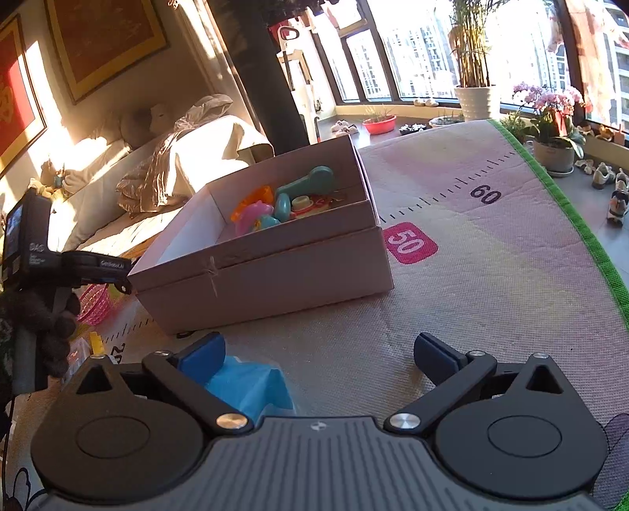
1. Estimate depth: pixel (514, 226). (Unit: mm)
198 mm.
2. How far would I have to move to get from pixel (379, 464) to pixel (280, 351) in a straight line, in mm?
149 mm.
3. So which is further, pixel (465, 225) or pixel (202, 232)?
Pixel (202, 232).
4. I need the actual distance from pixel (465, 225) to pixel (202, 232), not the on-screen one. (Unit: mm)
278 mm.
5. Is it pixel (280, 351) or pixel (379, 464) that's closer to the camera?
Pixel (379, 464).
